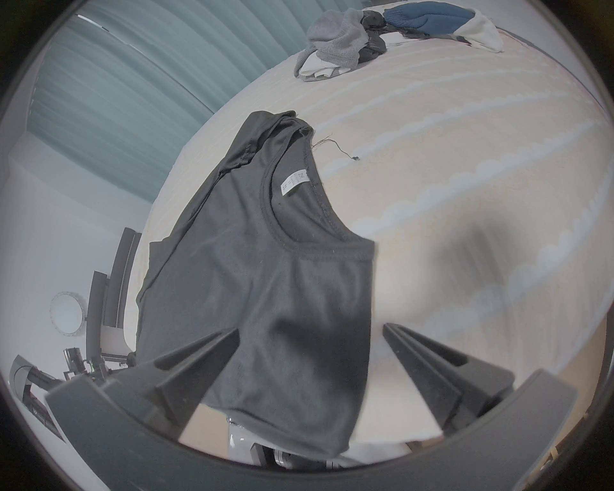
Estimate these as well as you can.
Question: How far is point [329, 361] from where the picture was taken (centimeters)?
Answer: 9.4 centimeters

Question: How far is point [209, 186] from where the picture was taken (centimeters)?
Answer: 27.4 centimeters

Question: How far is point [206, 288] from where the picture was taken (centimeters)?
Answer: 17.8 centimeters

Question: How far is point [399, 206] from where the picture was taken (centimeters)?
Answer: 10.9 centimeters

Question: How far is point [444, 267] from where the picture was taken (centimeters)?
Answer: 8.3 centimeters

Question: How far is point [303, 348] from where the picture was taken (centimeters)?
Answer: 10.3 centimeters

